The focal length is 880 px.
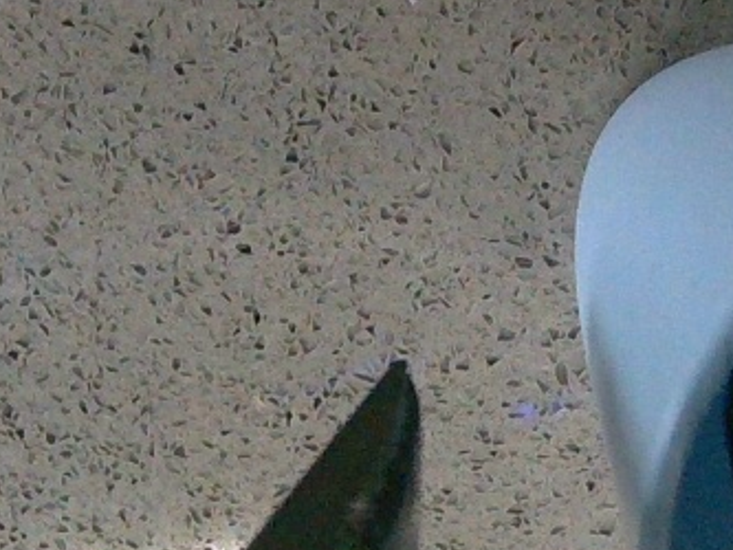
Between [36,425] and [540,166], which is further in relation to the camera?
[36,425]

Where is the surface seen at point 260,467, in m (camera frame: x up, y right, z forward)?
(-0.040, -0.022, 0.194)

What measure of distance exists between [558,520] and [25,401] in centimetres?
11.6

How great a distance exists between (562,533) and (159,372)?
0.092 meters

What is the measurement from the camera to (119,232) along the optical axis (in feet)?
0.615

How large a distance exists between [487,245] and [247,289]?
0.050 m

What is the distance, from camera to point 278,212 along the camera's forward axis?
0.183 m

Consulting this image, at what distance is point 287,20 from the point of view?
17.5cm

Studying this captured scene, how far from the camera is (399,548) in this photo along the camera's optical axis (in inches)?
3.50

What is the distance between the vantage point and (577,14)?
0.168 meters

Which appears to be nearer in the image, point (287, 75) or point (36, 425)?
point (287, 75)

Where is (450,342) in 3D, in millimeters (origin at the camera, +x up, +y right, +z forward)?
(-14, 18, 185)

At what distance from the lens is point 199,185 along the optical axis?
0.184m

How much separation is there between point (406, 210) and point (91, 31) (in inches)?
2.86

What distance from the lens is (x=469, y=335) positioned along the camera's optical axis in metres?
0.184

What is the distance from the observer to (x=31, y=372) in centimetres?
19.6

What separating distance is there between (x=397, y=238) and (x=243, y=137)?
37 millimetres

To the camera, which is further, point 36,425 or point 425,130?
point 36,425

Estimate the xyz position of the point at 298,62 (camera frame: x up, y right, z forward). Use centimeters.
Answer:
(4.3, -1.3, 17.7)

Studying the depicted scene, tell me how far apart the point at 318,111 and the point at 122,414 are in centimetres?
7.7

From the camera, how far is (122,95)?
18.2 centimetres
